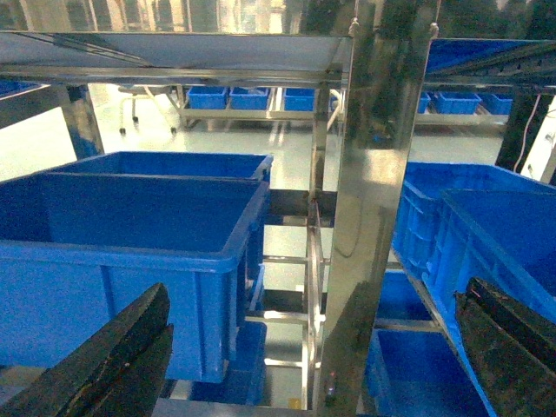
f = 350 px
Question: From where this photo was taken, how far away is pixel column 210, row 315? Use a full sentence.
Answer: Measured from the camera, pixel column 210, row 315 is 0.378 m away.

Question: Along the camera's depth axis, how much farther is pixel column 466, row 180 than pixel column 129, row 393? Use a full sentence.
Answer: The depth offset of pixel column 466, row 180 relative to pixel column 129, row 393 is 0.932 m.

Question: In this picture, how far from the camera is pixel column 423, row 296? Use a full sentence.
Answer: Pixel column 423, row 296 has a depth from the camera of 0.606 m.

